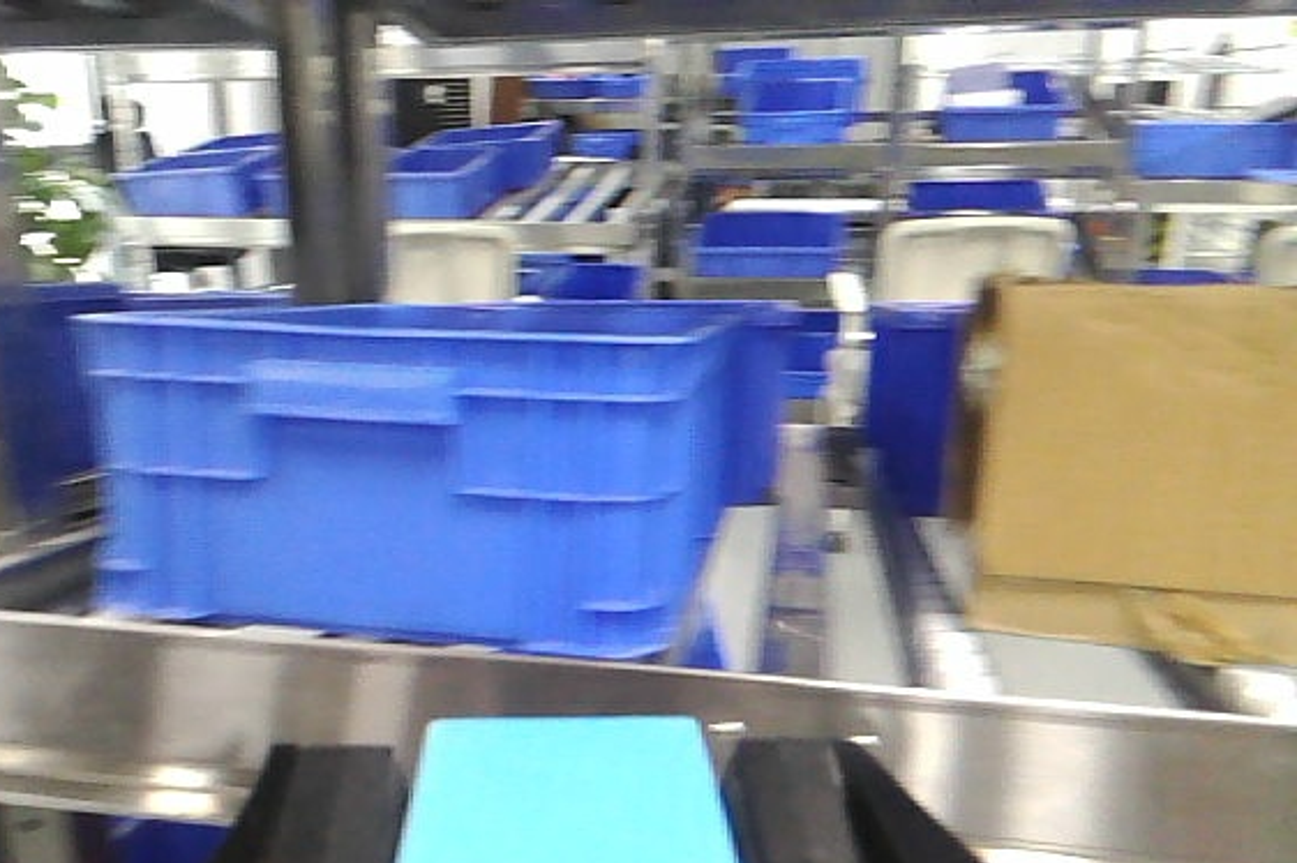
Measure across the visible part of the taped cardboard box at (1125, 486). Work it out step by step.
Real size ≈ 16.5 cm
Edge pixels: (1122, 644), (1129, 286)
Apparent size = √((1129 - 1122)² + (644 - 286)²) = 358 px
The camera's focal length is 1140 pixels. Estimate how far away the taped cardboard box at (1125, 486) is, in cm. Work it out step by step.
Depth = focal length · real size / apparent size = 1140 · 16.5 / 358 = 52.5 cm
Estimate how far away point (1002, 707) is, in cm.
48.7
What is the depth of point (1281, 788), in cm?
44.4
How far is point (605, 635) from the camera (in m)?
0.55
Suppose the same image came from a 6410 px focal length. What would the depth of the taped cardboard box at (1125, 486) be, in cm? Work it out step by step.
Depth = focal length · real size / apparent size = 6410 · 16.5 / 358 = 295.4 cm
